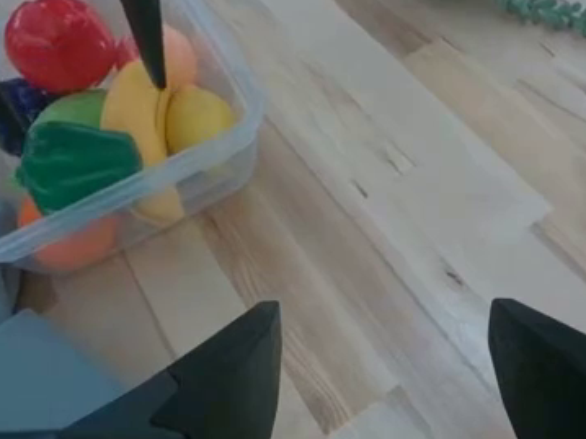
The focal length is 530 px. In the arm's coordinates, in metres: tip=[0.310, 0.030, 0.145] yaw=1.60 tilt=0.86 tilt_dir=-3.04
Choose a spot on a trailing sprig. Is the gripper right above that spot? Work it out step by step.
Trailing sprig: at (532, 5)
Spot straight below the gripper: (387, 430)
Gap right in the picture ≈ 0.114 m
Gap up in the picture ≈ 0.278 m
Picture right, in the arm's axes = (cos(yaw), sin(yaw)) = (cos(1.60), sin(1.60)) = (-0.029, 1.000)
Picture up, in the arm's axes = (-sin(yaw), cos(yaw)) = (-1.000, -0.029)
Move = gap right × picture right + gap up × picture up = 0.114 × (-0.029, 1.000) + 0.278 × (-1.000, -0.029) = (-0.281, 0.106) m
Goal = tip + move = (0.310, 0.030) + (-0.281, 0.106) = (0.029, 0.136) m
Distance to move = √((-0.281)² + 0.106²) = 0.300 m
Lined up (within 0.02 m)? 0.300 ≥ 0.02, so no
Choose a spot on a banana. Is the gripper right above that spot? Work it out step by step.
Banana: at (136, 103)
Spot straight below the gripper: (387, 430)
Gap right in the picture ≈ -0.130 m
Gap up in the picture ≈ 0.162 m
Picture right, in the arm's axes = (cos(yaw), sin(yaw)) = (cos(1.60), sin(1.60)) = (-0.029, 1.000)
Picture up, in the arm's axes = (-sin(yaw), cos(yaw)) = (-1.000, -0.029)
Move = gap right × picture right + gap up × picture up = -0.130 × (-0.029, 1.000) + 0.162 × (-1.000, -0.029) = (-0.158, -0.135) m
Goal = tip + move = (0.310, 0.030) + (-0.158, -0.135) = (0.152, -0.105) m
Distance to move = √((-0.158)² + (-0.135)²) = 0.208 m
Lined up (within 0.02 m)? 0.208 ≥ 0.02, so no
